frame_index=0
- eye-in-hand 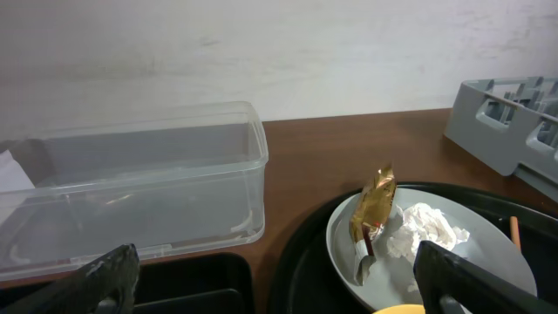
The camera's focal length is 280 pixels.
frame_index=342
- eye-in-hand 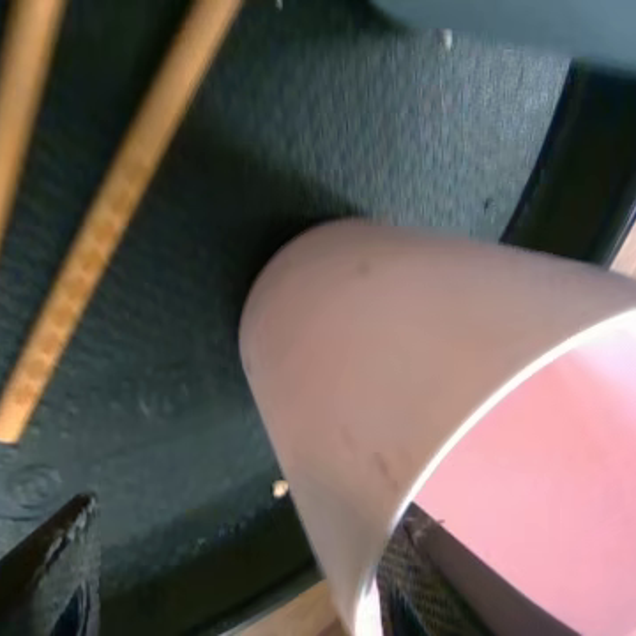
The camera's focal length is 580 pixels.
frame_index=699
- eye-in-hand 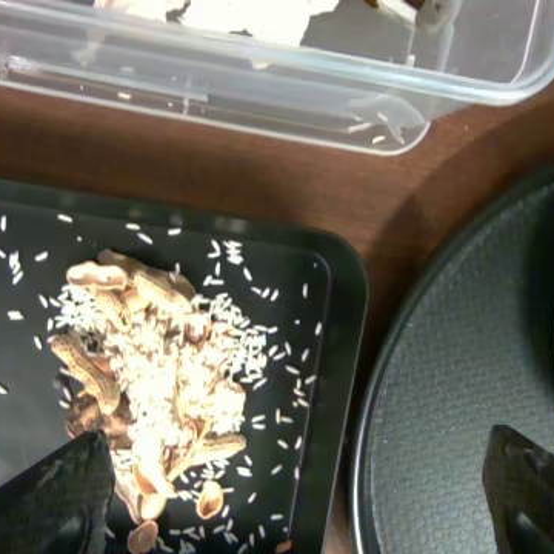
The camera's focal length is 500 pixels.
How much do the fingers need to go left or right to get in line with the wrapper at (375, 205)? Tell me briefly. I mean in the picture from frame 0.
Close to 11.0 centimeters right.
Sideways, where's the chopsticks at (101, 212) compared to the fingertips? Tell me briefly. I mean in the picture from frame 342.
Roughly 3.1 centimeters left.
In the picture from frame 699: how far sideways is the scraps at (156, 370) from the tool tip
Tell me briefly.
6.7 centimeters left.
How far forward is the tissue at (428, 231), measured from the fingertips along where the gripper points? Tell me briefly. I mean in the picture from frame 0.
Roughly 16.4 centimeters ahead of the tips.
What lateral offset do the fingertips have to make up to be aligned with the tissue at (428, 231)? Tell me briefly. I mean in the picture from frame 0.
Should be 15.9 centimeters right.
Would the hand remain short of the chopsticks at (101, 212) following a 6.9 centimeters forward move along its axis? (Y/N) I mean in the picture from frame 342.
N
